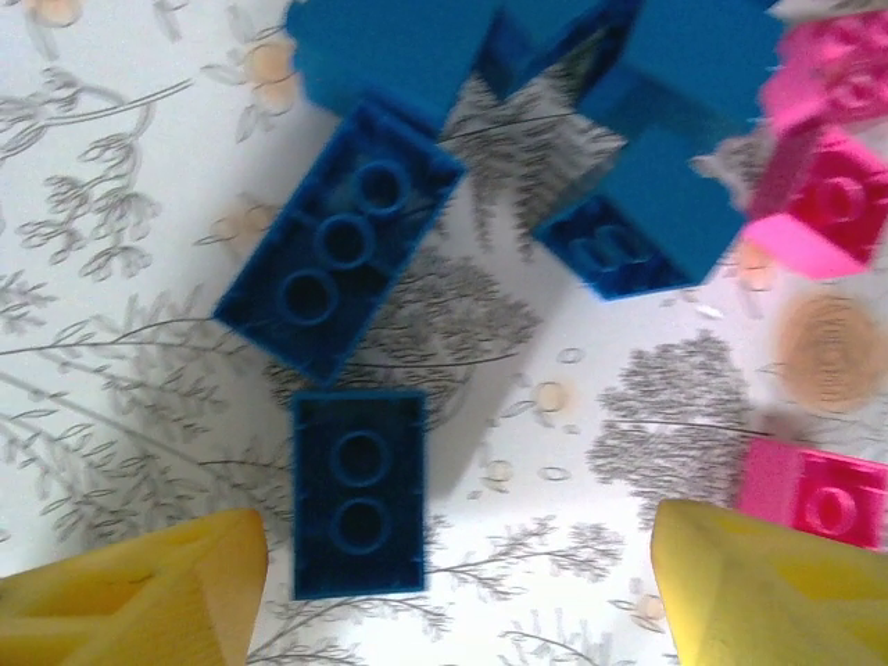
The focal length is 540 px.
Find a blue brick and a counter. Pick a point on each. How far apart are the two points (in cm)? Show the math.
Blue brick: pixel (358, 493), depth ≈ 13.2 cm
Counter: pixel (139, 279), depth ≈ 14.0 cm
Difference across the image ≈ 7.9 cm
Depth difference = 14.0 − 13.2 = 0.8 cm
Straight-line distance = √(difference across the image² + depth difference²) = √(7.9² + 0.8²) = 7.9 cm
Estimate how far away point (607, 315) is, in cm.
16.2
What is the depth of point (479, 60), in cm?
15.1
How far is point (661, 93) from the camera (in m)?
0.138
